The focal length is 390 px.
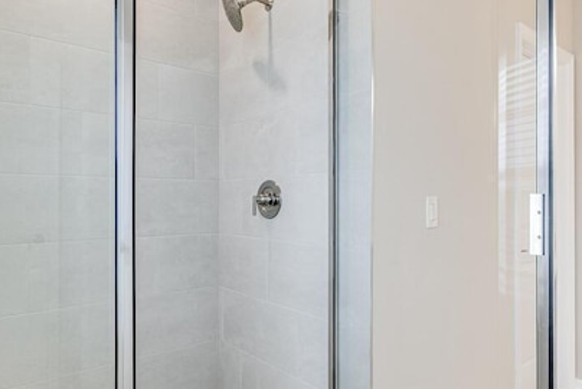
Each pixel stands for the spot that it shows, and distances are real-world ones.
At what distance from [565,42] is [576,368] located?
5.69 feet

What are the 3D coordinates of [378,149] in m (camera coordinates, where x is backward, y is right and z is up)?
(-1.30, 0.27, 0.14)

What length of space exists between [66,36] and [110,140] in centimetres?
31

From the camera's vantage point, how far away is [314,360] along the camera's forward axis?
4.67 feet

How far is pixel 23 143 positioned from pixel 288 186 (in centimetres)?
85

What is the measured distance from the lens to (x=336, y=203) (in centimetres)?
141

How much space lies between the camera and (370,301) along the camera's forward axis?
4.27 feet

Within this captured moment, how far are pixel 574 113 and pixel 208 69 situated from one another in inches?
80.7

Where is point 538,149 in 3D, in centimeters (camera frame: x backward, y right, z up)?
(-101, 58, 11)

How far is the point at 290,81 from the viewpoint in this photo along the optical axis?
1447 millimetres

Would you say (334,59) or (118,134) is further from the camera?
(334,59)

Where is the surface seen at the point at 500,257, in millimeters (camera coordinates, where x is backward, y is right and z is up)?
(-1177, 578, -177)

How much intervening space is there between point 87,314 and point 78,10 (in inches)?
33.8

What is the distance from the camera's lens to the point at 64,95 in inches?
40.3

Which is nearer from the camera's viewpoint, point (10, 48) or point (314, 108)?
point (10, 48)

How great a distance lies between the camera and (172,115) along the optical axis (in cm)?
131

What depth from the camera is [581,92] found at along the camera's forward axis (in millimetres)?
2313

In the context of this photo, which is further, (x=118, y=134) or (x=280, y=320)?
(x=280, y=320)

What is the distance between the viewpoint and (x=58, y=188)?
3.32 feet

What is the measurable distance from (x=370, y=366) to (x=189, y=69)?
117 centimetres

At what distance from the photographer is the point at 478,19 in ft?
3.93
